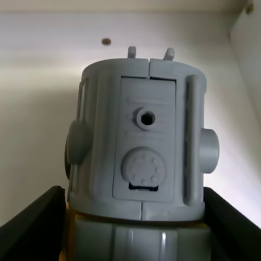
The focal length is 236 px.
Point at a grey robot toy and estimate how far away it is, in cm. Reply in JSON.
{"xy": [139, 153], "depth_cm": 6.7}
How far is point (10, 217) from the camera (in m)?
0.133
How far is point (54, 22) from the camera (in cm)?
20.0
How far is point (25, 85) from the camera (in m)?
0.172
